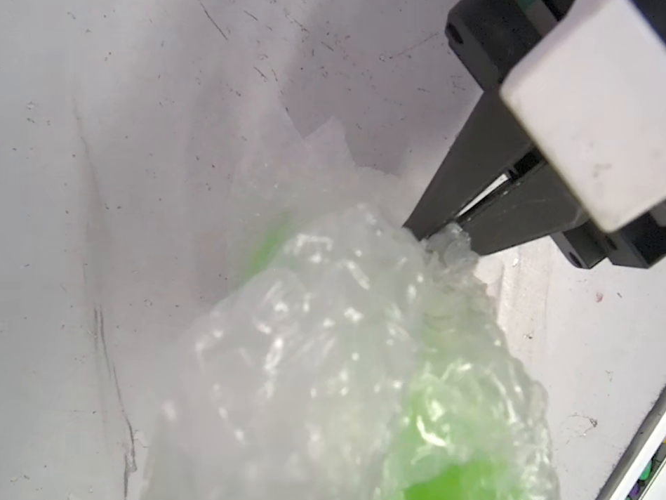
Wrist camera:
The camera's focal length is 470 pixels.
Depth difference? the spot at pixel <174, 257> vs. the spot at pixel <524, 91>.
Approx. 17.9 cm.
The spot at pixel <64, 483> closer than the spot at pixel <482, 182>?
No.
